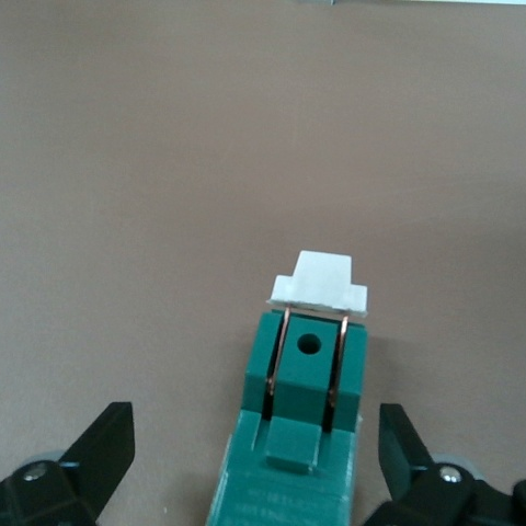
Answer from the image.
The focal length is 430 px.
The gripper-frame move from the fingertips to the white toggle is 1.0 in right, 2.2 in up and 0.4 in forward.
